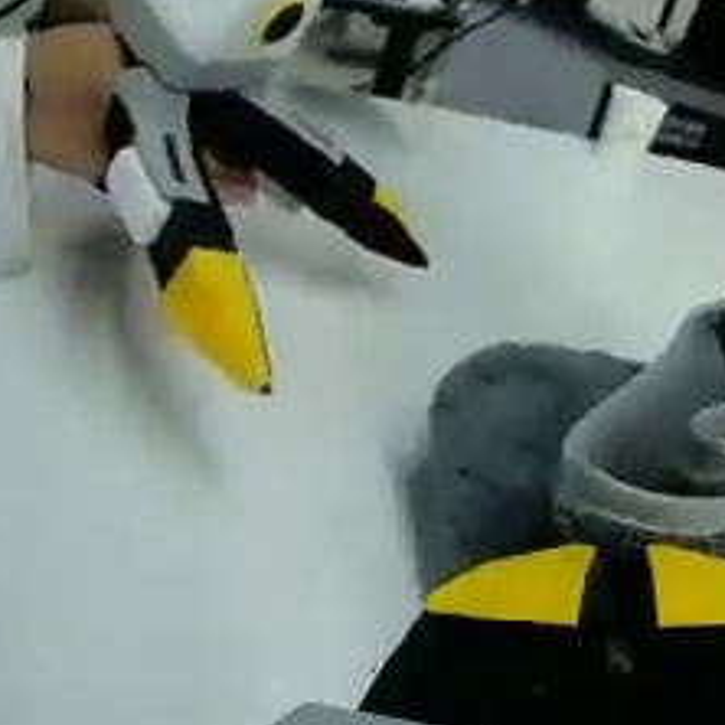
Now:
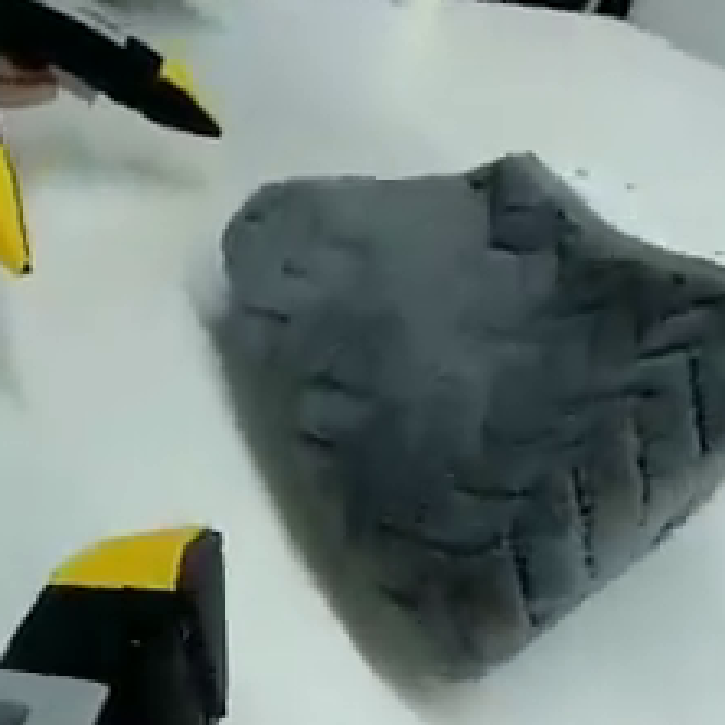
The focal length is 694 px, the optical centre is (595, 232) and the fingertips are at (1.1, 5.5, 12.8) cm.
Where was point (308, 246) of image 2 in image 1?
[547, 422]
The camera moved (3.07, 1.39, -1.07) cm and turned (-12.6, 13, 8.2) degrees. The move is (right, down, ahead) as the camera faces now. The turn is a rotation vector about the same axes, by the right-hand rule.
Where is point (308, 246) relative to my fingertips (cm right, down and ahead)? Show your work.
In image 1: (547, 422)
Lens distortion: too large to triangulate
Depth ≈ 22.8 cm
Right of the camera ≈ -10.1 cm
Down from the camera ≈ 0.5 cm
Offset = (right, down, depth) − fingertips = (-10.1, 0.5, 22.8) − (1.1, 5.5, 12.8) = (-11.2, -5.0, 10.0) cm
Would the fingertips close on that exact spot? no
